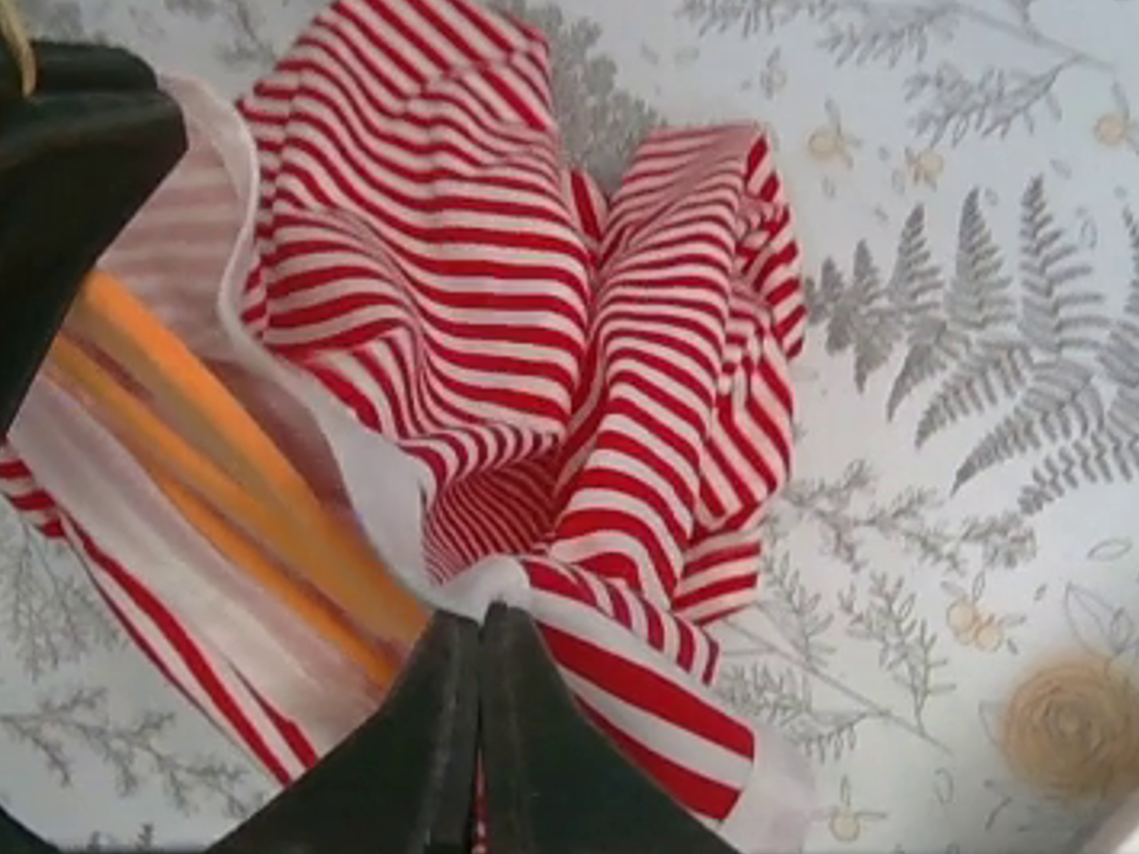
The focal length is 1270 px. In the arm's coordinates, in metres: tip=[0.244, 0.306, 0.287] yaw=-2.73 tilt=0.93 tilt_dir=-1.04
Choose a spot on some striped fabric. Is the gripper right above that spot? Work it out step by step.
Striped fabric: at (563, 354)
Spot straight below the gripper: (630, 567)
Gap right in the image ~ -0.014 m
Gap up in the image ~ 0.062 m
Image right, in the arm's axes = (cos(yaw), sin(yaw)) = (cos(-2.73), sin(-2.73)) = (-0.916, -0.400)
Image up, in the arm's axes = (-sin(yaw), cos(yaw)) = (0.400, -0.916)
Move = gap right * image right + gap up * image up = -0.014 * (-0.916, -0.400) + 0.062 * (0.400, -0.916) = (0.038, -0.051) m
Target = tip + move = (0.244, 0.306) + (0.038, -0.051) = (0.282, 0.255) m
Length of the move = sqrt(0.038**2 + (-0.051)**2) = 0.064 m
Lined up (within 0.02 m)? 0.064 >= 0.02, so no
